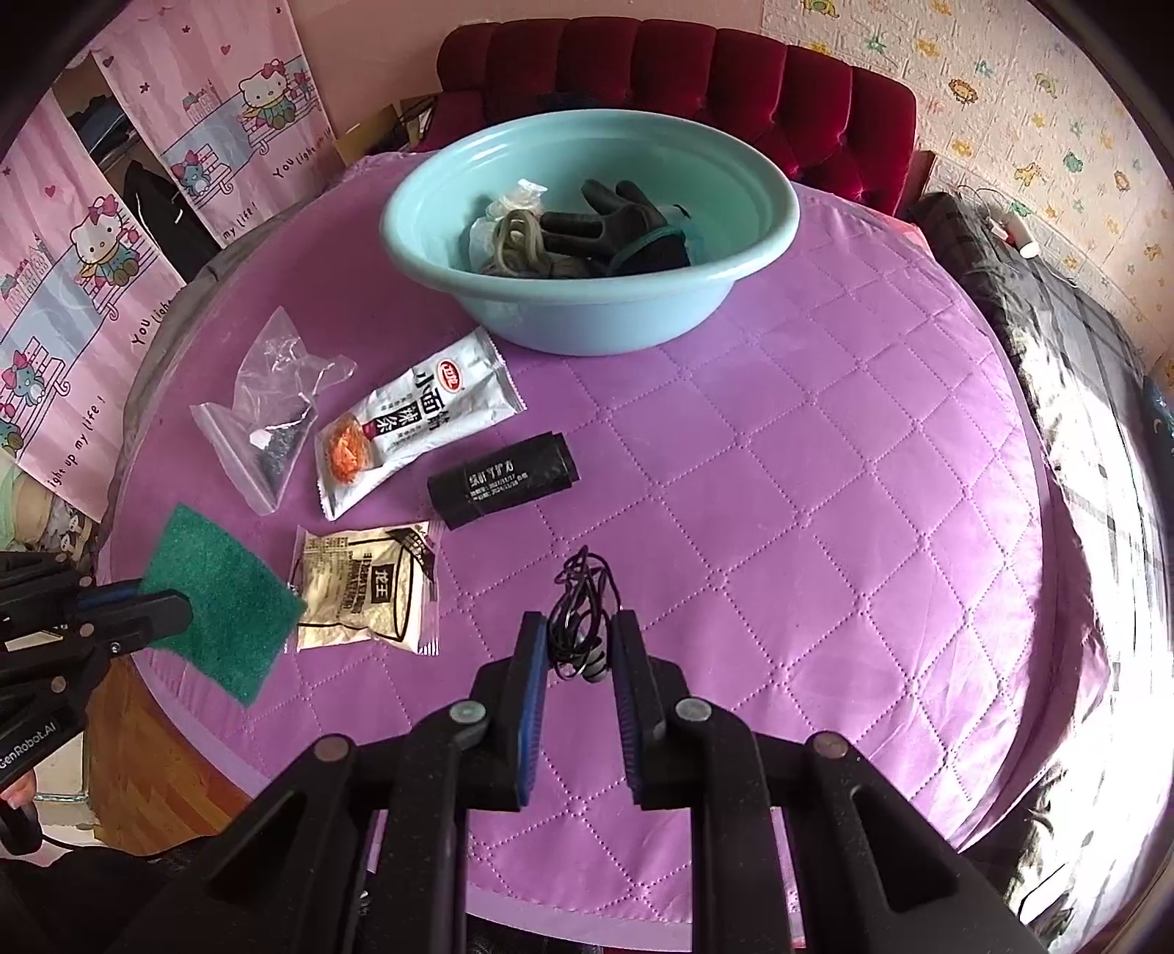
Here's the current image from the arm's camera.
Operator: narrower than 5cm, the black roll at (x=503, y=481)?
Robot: Yes.
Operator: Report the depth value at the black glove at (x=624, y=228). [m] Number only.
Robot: 0.244
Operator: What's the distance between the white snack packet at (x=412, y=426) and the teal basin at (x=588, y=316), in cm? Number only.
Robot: 12.1
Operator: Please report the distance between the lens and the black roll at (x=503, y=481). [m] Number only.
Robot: 0.232
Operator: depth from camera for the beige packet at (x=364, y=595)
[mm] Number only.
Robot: 221
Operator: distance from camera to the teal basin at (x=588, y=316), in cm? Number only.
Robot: 22.4
